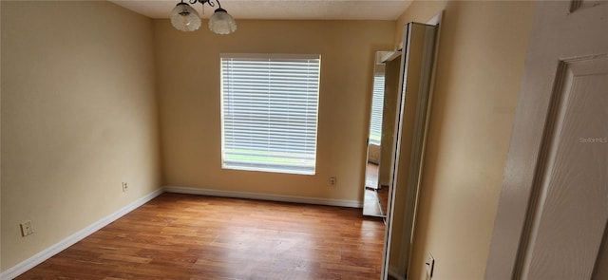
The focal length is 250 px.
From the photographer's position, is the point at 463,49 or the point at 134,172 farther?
the point at 134,172

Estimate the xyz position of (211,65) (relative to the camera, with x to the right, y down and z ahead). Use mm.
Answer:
(-1141, -913, 3051)

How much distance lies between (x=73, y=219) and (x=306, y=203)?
236 cm

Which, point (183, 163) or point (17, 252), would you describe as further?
point (183, 163)

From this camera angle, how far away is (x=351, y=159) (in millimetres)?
3088

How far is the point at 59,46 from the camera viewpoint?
6.66ft

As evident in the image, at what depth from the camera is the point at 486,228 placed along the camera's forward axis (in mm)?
955

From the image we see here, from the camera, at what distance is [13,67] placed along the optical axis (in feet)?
5.72

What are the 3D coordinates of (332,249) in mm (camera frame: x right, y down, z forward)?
(259, 1010, 2289)

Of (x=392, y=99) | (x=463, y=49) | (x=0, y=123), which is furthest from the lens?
(x=392, y=99)

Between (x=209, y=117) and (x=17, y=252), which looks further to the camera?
(x=209, y=117)

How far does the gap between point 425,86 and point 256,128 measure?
2.18 metres

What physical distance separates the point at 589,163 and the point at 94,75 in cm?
324

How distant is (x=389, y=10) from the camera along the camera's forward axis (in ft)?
8.09

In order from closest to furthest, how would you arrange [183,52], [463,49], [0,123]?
[463,49]
[0,123]
[183,52]

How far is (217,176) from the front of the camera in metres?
3.36

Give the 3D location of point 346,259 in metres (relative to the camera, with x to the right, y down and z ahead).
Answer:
(0.37, 1.04, 2.15)

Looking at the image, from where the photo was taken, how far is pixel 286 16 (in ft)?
9.05

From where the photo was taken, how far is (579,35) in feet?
1.55

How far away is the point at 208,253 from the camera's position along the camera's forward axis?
2166 mm

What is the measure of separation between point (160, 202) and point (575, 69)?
369 centimetres

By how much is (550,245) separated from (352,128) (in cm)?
249

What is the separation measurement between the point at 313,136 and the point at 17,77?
2576mm
